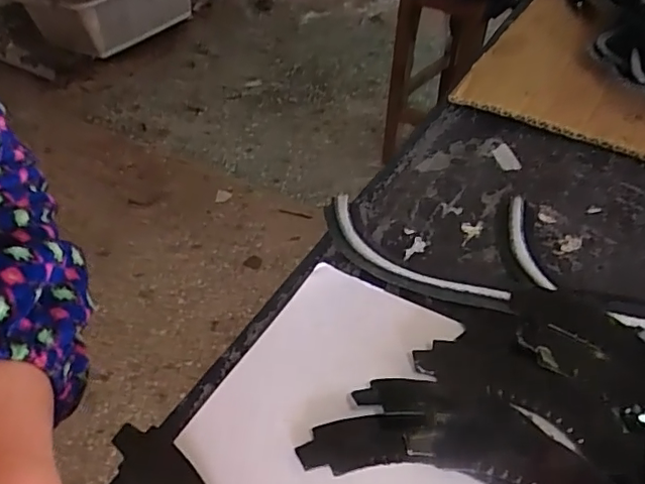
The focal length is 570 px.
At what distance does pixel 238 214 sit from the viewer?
4.994 ft

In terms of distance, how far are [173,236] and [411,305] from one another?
49.71 inches

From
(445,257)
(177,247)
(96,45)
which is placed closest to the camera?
(445,257)

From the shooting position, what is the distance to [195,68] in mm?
2250

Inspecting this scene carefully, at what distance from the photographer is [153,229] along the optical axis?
4.862 feet

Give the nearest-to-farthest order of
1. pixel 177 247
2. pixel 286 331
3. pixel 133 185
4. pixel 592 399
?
1. pixel 592 399
2. pixel 286 331
3. pixel 177 247
4. pixel 133 185

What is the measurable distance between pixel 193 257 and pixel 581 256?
119.6 cm

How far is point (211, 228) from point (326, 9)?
1.53 metres

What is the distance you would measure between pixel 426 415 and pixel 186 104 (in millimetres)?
1913

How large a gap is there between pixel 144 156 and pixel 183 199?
0.24 meters

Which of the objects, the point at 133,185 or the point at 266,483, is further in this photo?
the point at 133,185

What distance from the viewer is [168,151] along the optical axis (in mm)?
1734

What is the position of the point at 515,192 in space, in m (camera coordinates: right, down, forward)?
(0.105, -0.027, 0.311)

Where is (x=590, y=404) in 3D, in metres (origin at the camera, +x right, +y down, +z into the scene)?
(0.099, 0.060, 0.212)

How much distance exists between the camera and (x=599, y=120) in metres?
0.35

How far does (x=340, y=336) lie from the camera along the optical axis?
0.778 feet

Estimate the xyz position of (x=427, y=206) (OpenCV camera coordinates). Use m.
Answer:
(0.056, -0.019, 0.303)

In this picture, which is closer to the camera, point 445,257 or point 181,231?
point 445,257

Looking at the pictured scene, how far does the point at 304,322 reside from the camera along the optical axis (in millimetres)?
246

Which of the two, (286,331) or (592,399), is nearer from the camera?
(592,399)

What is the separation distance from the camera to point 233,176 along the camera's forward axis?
164.9cm

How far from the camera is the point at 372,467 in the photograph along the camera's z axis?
0.20 m

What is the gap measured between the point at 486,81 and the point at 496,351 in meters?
0.21
